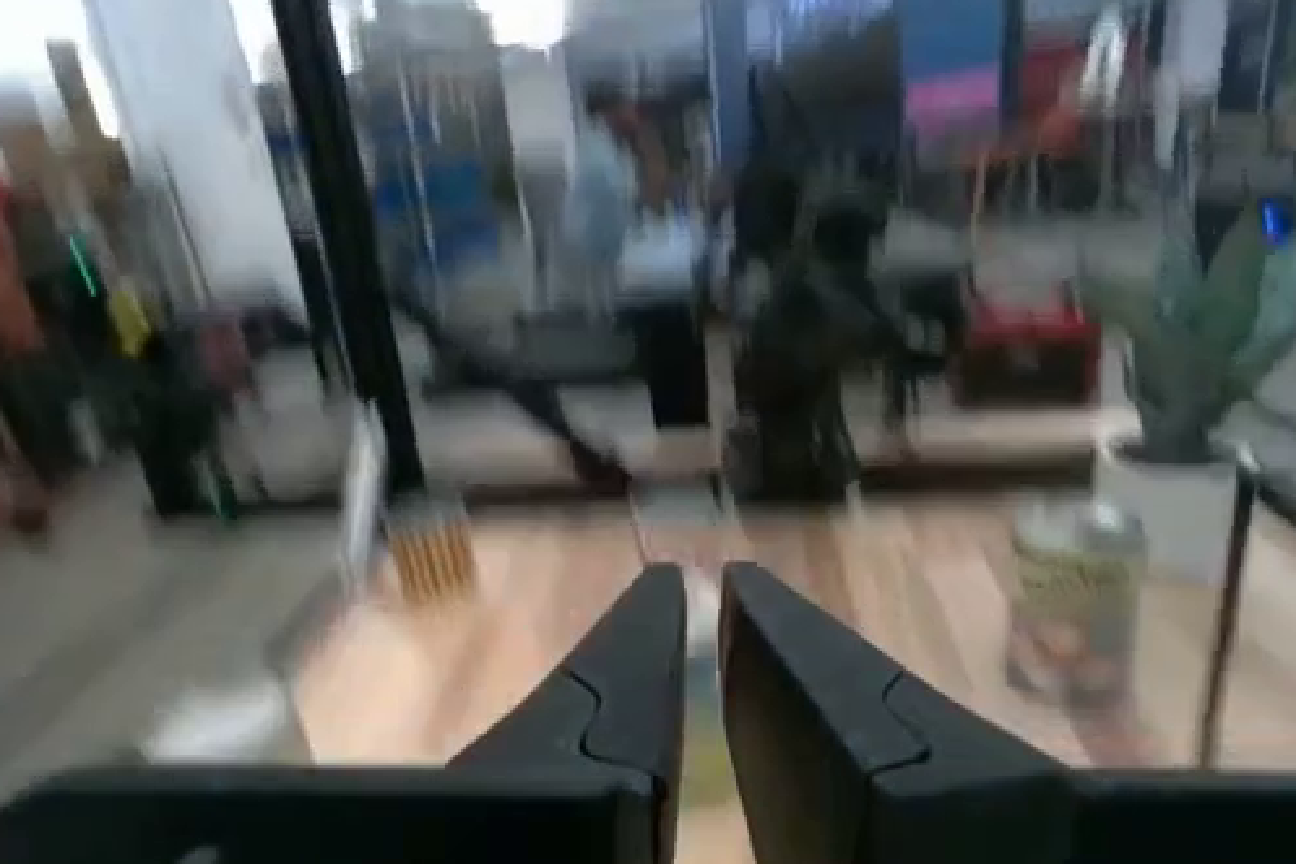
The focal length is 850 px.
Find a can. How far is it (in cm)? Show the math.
Location: (1083, 547)
Edge pixels: (1072, 704), (1081, 501)
Apparent size = √((1081 - 1072)² + (704 - 501)²) = 203 px
Actual size ≈ 11.5 cm
Distance = focal length · actual size / apparent size = 850 · 11.5 / 203 = 48.2 cm
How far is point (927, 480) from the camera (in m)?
0.76
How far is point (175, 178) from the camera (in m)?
2.98
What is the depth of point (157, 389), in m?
0.75
